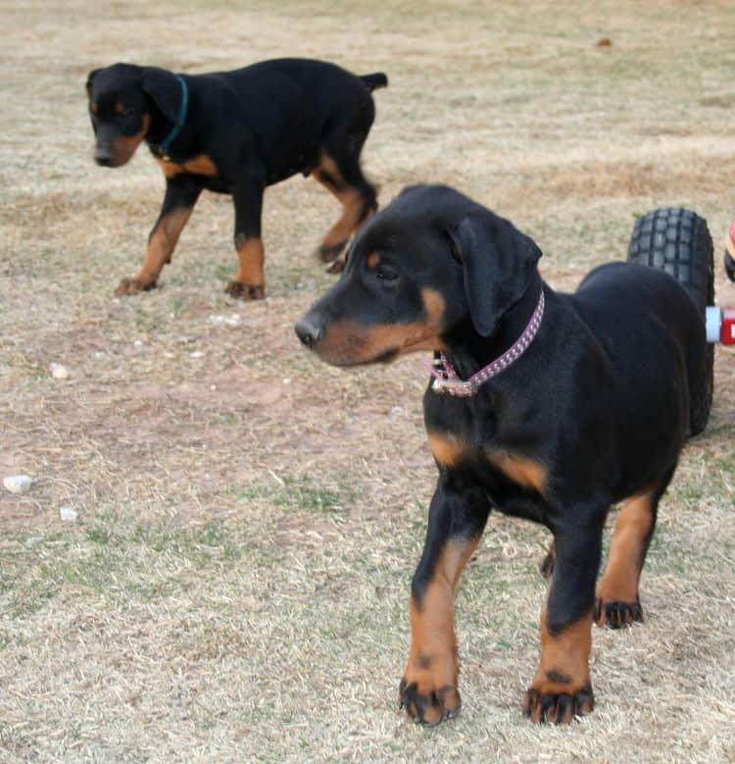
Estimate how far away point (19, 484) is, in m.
4.551
